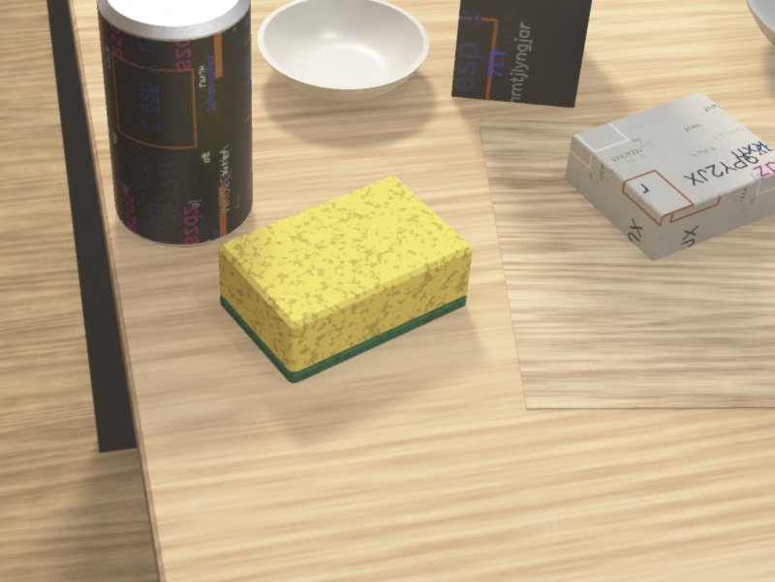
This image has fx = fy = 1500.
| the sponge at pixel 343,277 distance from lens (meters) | 0.644 |
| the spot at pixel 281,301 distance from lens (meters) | 0.631 |
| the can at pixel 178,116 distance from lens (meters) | 0.652 |
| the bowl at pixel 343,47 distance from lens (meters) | 0.832 |
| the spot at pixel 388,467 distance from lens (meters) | 0.614 |
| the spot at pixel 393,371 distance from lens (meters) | 0.654 |
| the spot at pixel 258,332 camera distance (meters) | 0.654 |
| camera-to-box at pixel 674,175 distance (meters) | 0.720 |
